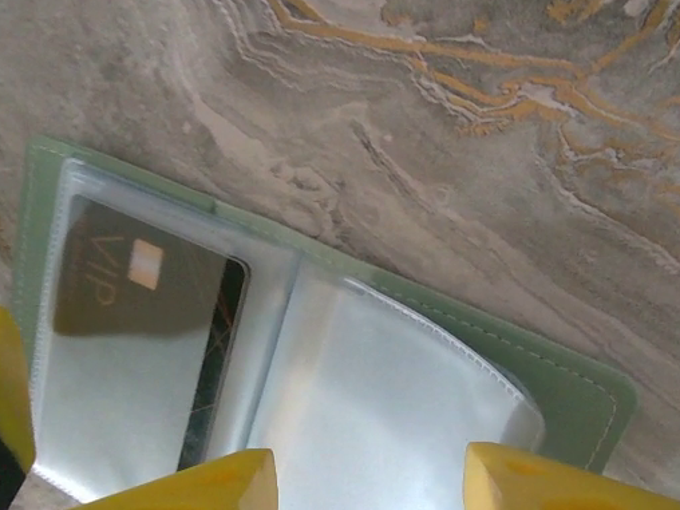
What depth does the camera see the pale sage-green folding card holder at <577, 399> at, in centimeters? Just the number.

10.4

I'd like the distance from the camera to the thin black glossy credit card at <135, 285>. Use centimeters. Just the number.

14.5

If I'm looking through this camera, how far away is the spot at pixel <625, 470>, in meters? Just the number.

0.102

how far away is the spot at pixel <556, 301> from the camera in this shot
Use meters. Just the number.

0.104

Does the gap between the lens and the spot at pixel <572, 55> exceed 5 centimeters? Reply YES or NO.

YES

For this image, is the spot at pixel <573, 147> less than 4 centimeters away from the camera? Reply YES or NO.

NO

